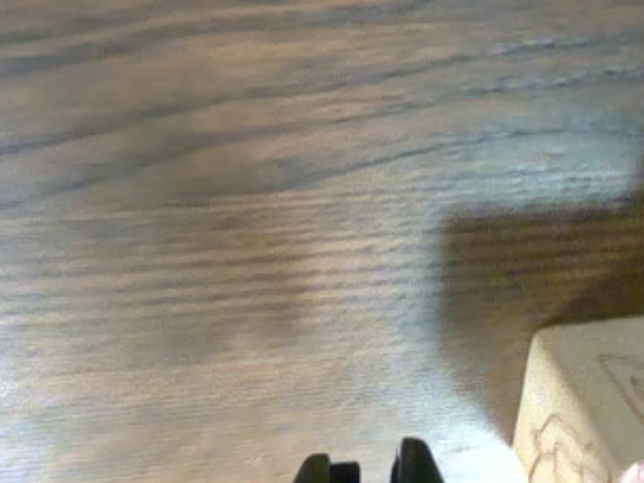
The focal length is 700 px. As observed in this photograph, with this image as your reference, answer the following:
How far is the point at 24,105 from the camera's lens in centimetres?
8.5

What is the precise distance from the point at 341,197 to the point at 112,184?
0.030 meters

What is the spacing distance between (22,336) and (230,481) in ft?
0.144

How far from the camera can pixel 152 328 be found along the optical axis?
103 millimetres

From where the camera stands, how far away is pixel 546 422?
10.9 centimetres

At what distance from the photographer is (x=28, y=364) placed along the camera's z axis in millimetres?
104

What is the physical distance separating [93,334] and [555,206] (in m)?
0.070

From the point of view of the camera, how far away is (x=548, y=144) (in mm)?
97

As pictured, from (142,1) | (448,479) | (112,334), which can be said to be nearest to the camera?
(142,1)

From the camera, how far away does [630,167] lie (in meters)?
0.100

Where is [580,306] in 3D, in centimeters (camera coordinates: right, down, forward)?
(4.2, 1.1, 11.2)

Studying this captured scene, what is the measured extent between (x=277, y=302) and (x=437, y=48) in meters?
0.043

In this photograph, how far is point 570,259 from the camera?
107 mm

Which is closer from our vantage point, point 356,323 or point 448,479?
point 356,323

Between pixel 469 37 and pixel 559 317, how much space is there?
50mm

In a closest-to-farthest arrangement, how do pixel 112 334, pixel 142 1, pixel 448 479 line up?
pixel 142 1
pixel 112 334
pixel 448 479

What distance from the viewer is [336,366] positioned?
0.366 ft

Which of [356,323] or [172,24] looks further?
[356,323]

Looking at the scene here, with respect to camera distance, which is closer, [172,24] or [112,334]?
[172,24]

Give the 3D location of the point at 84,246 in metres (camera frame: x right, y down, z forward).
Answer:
(-0.032, 0.001, 0.095)

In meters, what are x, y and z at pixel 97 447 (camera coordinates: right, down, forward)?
(-0.036, 0.033, 0.113)

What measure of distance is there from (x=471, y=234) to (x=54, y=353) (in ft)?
0.209

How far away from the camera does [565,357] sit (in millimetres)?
107
